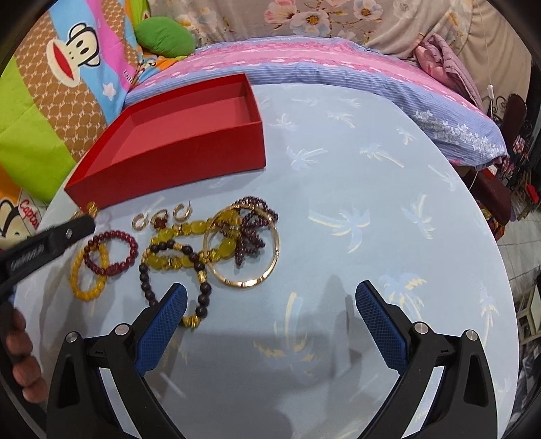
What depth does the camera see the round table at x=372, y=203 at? 17.1 centimetres
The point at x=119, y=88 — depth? 38.0 centimetres
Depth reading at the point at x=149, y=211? 18.3 centimetres
